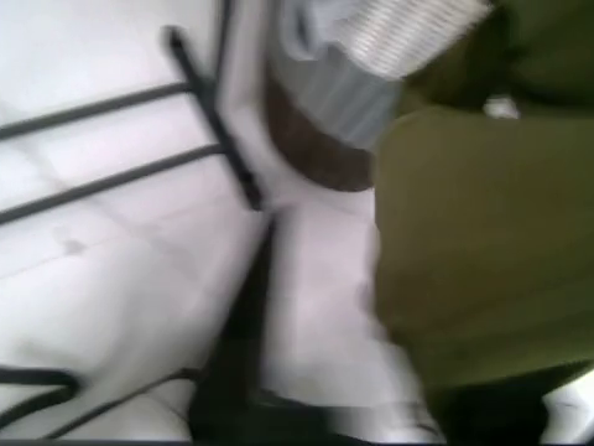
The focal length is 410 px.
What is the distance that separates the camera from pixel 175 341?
2.143 feet

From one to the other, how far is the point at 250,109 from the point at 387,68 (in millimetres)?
383

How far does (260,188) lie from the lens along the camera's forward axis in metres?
0.753

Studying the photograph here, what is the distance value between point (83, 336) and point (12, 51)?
0.536 meters

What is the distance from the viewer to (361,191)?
2.703 feet

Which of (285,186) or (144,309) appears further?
(285,186)

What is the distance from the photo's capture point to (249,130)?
0.809 metres

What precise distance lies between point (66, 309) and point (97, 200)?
0.185 metres

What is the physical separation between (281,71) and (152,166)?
29.3 centimetres

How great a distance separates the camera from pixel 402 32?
1.474 ft

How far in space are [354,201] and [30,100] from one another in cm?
62.7

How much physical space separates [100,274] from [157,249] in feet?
0.314

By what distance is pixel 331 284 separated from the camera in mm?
759

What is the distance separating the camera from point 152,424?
1.939 feet

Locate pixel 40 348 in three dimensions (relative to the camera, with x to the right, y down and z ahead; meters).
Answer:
(-0.381, 0.187, 0.599)

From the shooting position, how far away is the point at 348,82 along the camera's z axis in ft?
1.799

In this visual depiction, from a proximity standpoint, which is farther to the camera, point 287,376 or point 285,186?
point 285,186

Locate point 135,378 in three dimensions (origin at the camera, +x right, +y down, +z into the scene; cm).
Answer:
(-24.9, 24.1, 62.2)

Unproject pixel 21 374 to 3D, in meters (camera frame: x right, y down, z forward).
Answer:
(-0.332, 0.183, 0.487)

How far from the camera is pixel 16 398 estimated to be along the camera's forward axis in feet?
1.893

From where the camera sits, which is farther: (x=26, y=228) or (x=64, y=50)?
(x=64, y=50)
